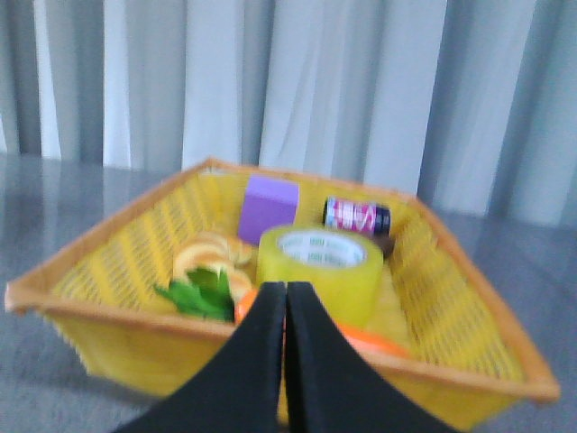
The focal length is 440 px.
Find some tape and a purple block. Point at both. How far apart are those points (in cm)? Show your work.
Tape: at (343, 283), depth ≈ 34.7 cm
Purple block: at (271, 198), depth ≈ 48.0 cm
Gap in the image plane ≈ 9.1 cm
Depth gap = 48.0 - 34.7 = 13.3 cm
Total distance = sqrt(gap in the image plane^2 + depth gap^2) = sqrt(9.1^2 + 13.3^2) = 16.1 cm
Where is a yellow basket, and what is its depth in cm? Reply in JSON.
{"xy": [475, 363], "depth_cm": 28.3}
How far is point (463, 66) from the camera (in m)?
0.710
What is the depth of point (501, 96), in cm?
70.2
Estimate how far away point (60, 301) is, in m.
0.221
